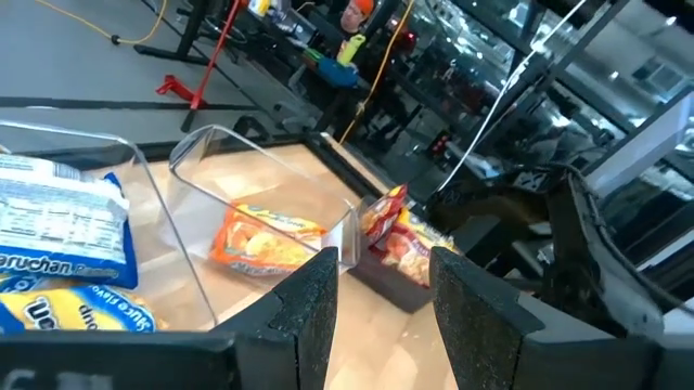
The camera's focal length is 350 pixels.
Would the blue packet seen at (66, 237) remain out ahead of the end effector after it moves 110 millimetres forward?
Options: No | Yes
-> Yes
Would the red-and-yellow packet seen at (254, 249) remain out ahead of the end effector after it moves 400 millimetres forward?
Options: No | Yes
-> No
I need to line up with the red-and-yellow packet seen at (254, 249). How far sideways?
Options: right by 123 millimetres | left by 123 millimetres
-> left by 123 millimetres
How far to the side of the end effector does the blue packet seen at (66, 237) lie?
Options: right by 230 millimetres | left by 230 millimetres
-> left by 230 millimetres
